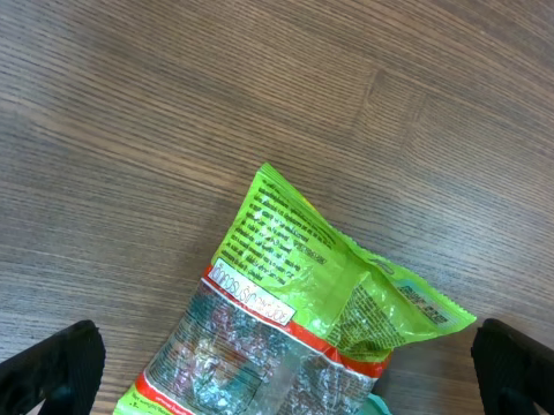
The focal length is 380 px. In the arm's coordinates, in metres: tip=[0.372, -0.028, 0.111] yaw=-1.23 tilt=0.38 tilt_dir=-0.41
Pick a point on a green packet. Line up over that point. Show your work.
Green packet: pixel (306, 307)
Where the gripper would land: (234, 236)
Error right in the image ~ 0.033 m
Error up in the image ~ -0.033 m
Image right, in the arm's axes = (cos(yaw), sin(yaw)) = (cos(-1.23), sin(-1.23)) = (0.334, -0.942)
Image up, in the arm's axes = (-sin(yaw), cos(yaw)) = (0.942, 0.334)
Move = error right * image right + error up * image up = 0.033 * (0.334, -0.942) + (-0.033) * (0.942, 0.334) = (-0.020, -0.042) m
New position = tip + move = (0.372, -0.028) + (-0.020, -0.042) = (0.352, -0.070) m
Distance to move = sqrt((-0.020)**2 + (-0.042)**2) = 0.047 m
Lined up before moving (within 0.02 m)? 0.047 >= 0.02, so no
